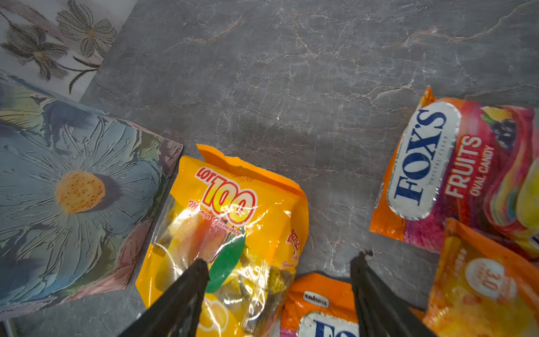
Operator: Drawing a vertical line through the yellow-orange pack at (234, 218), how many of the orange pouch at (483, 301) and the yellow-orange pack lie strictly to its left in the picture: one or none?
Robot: none
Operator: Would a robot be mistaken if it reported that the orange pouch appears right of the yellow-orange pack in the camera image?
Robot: no
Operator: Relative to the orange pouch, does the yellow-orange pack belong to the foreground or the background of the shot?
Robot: the background
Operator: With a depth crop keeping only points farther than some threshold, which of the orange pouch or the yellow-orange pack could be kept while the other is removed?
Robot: the yellow-orange pack
